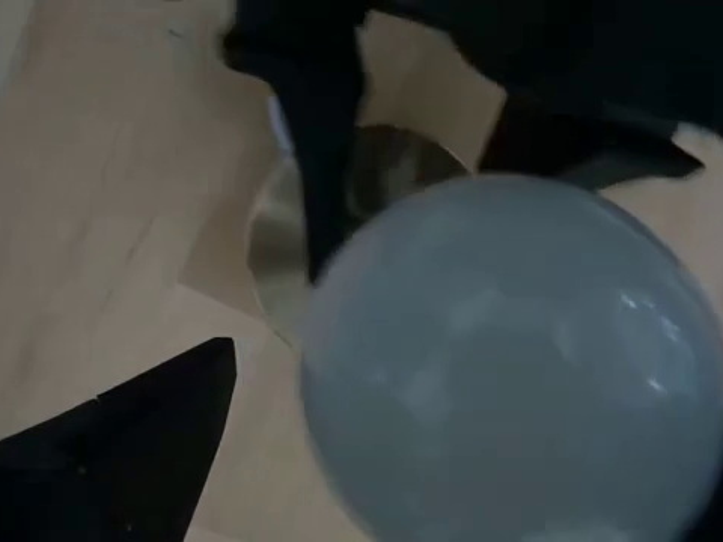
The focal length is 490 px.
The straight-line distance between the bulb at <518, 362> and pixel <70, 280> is 17.7 cm.
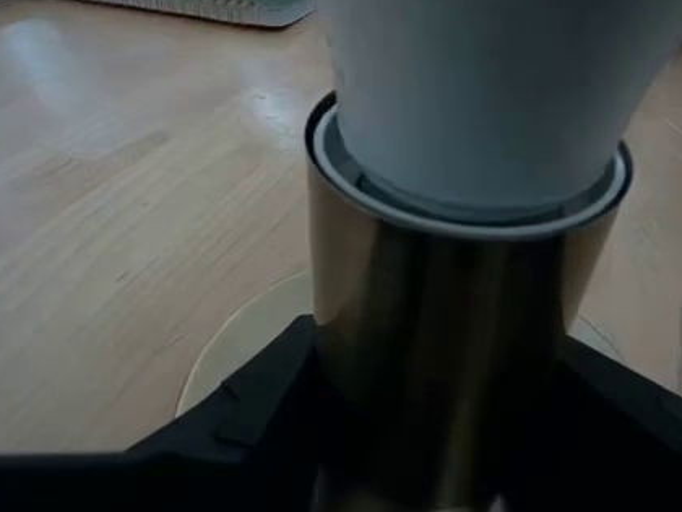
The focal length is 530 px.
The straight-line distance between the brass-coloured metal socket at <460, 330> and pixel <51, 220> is 15.5 cm.
